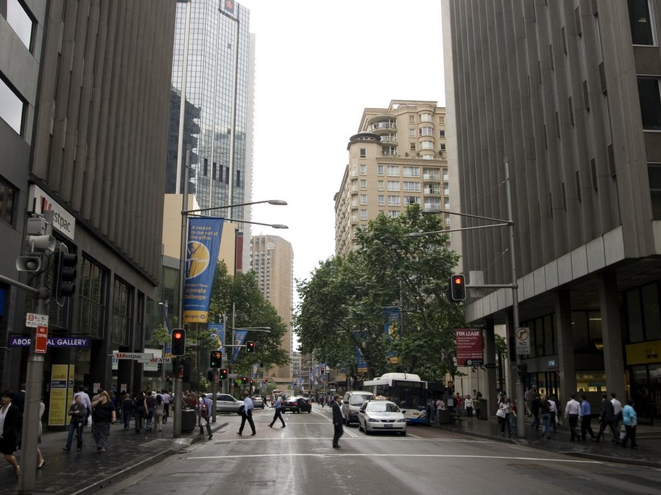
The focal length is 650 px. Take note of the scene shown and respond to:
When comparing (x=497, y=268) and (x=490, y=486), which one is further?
(x=497, y=268)

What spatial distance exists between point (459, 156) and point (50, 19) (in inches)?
1232

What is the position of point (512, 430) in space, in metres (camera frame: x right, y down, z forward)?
(8.09, 8.17, 29.16)

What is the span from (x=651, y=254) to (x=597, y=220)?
11.5 ft

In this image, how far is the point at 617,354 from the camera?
2502cm

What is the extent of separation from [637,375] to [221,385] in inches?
2161

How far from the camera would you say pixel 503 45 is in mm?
37110

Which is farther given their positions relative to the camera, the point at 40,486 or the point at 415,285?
the point at 415,285

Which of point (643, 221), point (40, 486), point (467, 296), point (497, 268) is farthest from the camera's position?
point (467, 296)

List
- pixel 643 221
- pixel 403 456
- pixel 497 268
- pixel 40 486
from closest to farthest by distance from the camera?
pixel 40 486
pixel 403 456
pixel 643 221
pixel 497 268

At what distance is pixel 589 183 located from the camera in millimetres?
26166

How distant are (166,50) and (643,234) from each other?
34.3m

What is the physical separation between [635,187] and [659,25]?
21.3ft

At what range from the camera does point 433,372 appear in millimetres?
44391

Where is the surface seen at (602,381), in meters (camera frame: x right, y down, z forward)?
(15.71, 7.76, 38.00)

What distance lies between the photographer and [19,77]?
22.0 metres

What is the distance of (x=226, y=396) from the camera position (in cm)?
5628

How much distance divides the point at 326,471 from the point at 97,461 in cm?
576

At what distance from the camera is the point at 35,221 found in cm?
1140

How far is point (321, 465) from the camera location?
52.5 feet

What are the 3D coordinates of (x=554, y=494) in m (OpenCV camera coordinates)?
(3.95, 4.36, 11.57)

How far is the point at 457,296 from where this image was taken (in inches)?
920

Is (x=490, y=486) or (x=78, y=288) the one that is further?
(x=78, y=288)
